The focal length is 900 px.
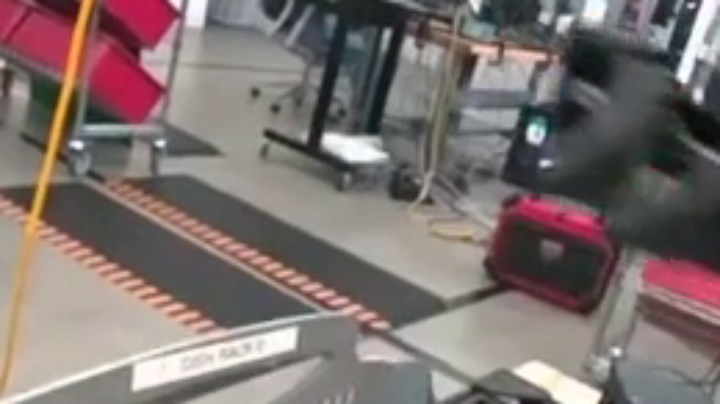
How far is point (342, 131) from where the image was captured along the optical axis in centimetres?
464.3

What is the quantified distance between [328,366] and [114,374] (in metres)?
0.145

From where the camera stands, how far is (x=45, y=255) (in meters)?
2.852

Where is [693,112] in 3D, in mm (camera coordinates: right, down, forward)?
(142, -38, 373)

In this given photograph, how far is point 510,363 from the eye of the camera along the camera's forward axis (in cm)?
290.2

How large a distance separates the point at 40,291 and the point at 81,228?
0.533 metres

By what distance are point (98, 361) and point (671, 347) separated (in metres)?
1.712

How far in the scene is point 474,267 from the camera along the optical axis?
3703mm

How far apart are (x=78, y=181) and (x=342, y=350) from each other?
323.1cm

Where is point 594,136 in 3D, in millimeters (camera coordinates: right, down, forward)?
(92, -25, 348)

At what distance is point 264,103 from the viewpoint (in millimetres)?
5250

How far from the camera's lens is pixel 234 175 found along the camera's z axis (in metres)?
4.061

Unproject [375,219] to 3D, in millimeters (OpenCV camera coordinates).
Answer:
(75, 83, 3937)

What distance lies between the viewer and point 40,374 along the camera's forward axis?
2.208 meters

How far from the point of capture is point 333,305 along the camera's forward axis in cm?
300.5

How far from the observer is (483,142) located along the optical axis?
16.577 ft
